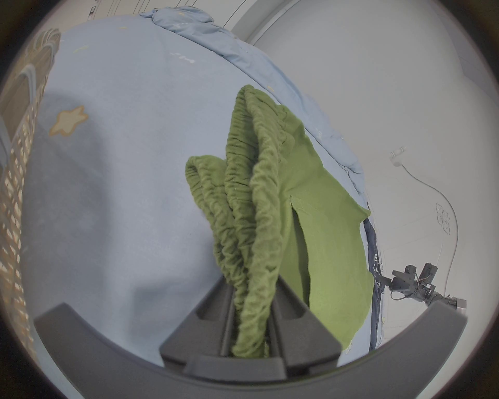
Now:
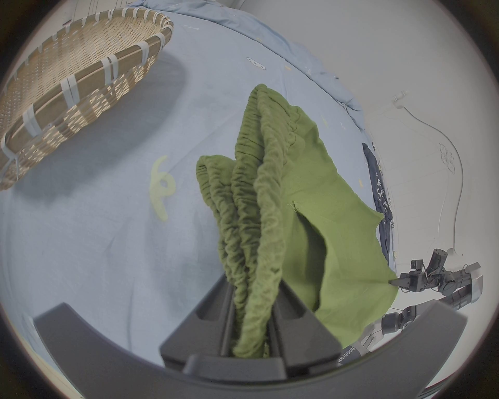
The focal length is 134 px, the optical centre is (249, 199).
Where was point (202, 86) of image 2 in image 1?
[144, 270]
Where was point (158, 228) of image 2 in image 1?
moved
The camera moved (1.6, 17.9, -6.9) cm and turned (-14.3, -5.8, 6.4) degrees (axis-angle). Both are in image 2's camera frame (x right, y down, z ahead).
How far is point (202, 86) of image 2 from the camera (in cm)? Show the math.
In image 1: (144, 270)
Lens distortion: too large to triangulate
Depth ~ 13.9 cm
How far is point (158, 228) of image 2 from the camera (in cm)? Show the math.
In image 1: it moved, so can't triangulate
Depth ~ 9.0 cm
